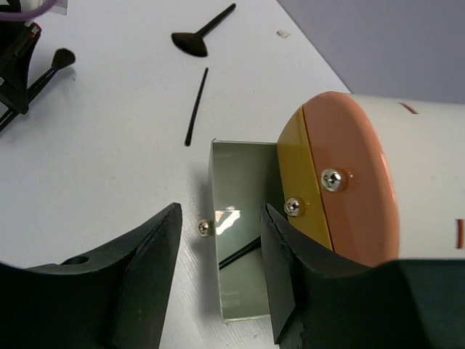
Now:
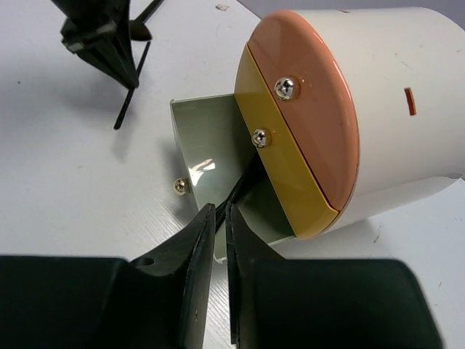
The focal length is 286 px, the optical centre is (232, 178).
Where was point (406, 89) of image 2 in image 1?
[458, 220]
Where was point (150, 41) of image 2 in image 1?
[205, 59]
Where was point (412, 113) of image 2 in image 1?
[458, 246]
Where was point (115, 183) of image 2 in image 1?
[142, 202]
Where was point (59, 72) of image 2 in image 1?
[113, 75]
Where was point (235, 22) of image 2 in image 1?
[293, 52]
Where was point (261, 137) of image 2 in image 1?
[295, 207]
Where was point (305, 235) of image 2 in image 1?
hidden
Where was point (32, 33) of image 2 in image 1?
[96, 30]
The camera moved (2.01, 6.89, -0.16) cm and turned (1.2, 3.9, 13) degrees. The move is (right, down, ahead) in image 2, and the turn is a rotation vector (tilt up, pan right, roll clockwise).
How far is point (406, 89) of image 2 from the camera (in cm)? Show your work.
In image 1: (458, 220)
Lens distortion: small
Corrected for the turn = (458, 220) rotated by (-1.2, -3.9, -13) degrees = (432, 176)
Parallax in y = 176 - 89 = 87 px
Pixels from centre = 176 - 178 = -2 px
Depth = (focal length × move down - pixels from centre × move ahead) / parallax = (286 × 6.89 - (-2) × (-0.16)) / 87 = (1970.54 - 0.32) / 87 = 1970.22 / 87 = 22.6 cm
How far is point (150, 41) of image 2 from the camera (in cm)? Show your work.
In image 1: (205, 59)
Lens distortion: small
Corrected for the turn = (205, 59) rotated by (-1.2, -3.9, -13) degrees = (160, 76)
Parallax in y = 76 - 41 = 35 px
Pixels from centre = 76 - 178 = -102 px
Depth = (focal length × move down - pixels from centre × move ahead) / parallax = (286 × 6.89 - (-102) × (-0.16)) / 35 = (1970.54 - 16.32) / 35 = 1954.22 / 35 = 55.8 cm
